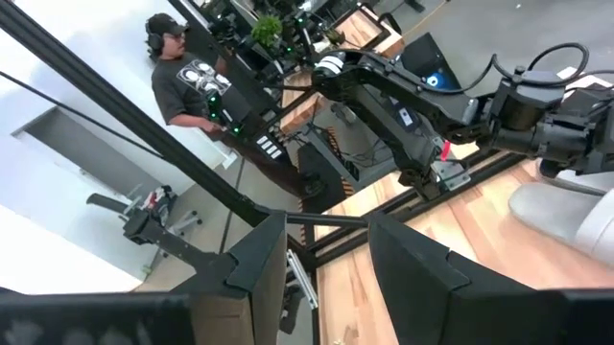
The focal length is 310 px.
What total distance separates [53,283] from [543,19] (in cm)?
509.3

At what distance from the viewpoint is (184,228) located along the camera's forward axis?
13.167 feet

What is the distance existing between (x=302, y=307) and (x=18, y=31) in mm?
773

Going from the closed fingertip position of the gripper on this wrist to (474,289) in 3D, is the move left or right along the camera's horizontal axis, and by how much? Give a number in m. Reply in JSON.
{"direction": "right", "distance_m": 0.021}

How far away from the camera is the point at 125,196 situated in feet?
12.630

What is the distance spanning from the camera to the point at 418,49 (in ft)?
6.396

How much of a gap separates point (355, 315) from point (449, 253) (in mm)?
673

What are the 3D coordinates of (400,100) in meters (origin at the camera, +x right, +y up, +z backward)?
(0.163, 0.120, -0.530)

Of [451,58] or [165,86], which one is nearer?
[165,86]

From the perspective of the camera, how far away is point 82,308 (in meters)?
0.034

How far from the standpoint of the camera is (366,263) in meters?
0.746

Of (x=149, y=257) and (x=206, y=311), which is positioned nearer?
(x=206, y=311)

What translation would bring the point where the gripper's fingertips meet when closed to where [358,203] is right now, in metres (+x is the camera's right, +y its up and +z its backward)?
(0.143, -0.076, -0.791)

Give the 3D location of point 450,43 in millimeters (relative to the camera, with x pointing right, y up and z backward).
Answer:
(1338, 1170, -2850)

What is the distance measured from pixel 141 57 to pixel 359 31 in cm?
272.5

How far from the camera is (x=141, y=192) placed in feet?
12.921

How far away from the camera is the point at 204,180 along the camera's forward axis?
25.84 inches

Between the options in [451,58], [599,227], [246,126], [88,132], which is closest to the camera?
[599,227]

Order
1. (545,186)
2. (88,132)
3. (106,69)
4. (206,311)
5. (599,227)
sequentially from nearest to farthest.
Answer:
(206,311), (599,227), (545,186), (106,69), (88,132)

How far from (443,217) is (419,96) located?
0.314 metres

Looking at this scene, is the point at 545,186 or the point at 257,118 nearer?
the point at 545,186

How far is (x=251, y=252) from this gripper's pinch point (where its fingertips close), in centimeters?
4.3

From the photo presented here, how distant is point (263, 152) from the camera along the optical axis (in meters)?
1.961

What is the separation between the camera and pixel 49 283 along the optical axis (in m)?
3.297

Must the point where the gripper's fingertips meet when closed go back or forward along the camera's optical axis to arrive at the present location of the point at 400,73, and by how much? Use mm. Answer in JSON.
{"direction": "forward", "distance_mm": 403}

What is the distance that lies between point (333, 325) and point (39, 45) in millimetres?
756

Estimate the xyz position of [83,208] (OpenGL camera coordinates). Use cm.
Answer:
(-254.0, -43.3, -356.3)
